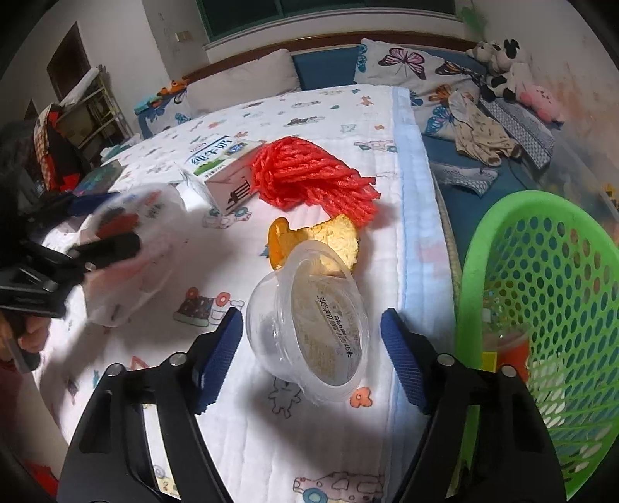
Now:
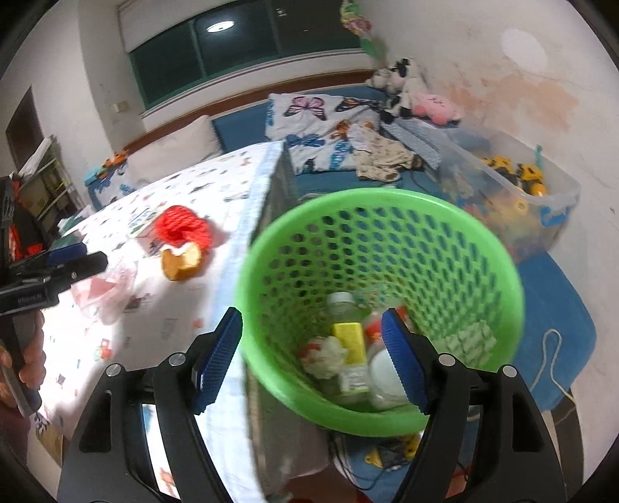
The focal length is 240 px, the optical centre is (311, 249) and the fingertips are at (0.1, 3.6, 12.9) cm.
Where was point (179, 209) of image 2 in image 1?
[302, 146]
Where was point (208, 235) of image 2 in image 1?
[367, 205]
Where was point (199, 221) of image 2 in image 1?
[349, 176]
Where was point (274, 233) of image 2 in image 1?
[493, 236]
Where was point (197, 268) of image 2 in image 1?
[350, 271]
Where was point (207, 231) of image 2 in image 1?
[366, 197]
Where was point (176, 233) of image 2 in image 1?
[291, 186]
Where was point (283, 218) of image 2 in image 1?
[492, 216]
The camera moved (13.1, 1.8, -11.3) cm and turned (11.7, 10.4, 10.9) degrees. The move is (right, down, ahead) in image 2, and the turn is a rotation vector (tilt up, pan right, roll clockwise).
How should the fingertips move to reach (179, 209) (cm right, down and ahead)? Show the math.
Match in image 1: (302, 146)
Lens distortion: too large to triangulate
Estimated depth ~ 28.3 cm
Right of the camera ~ -17.7 cm
Down from the camera ~ -5.4 cm
Offset = (right, down, depth) - fingertips = (-17.7, -5.4, 28.3) - (0.1, 3.6, 12.9) = (-17.8, -9.0, 15.4) cm
Between the fingers? no
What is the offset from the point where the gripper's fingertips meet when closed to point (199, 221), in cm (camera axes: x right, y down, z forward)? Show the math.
Match in image 1: (349, 176)
Lens distortion: too large to triangulate
Estimated depth ~ 26.1 cm
Right of the camera ~ -13.3 cm
Down from the camera ~ -3.3 cm
Offset = (right, down, depth) - fingertips = (-13.3, -3.3, 26.1) - (0.1, 3.6, 12.9) = (-13.4, -6.9, 13.2) cm
Between the fingers? no
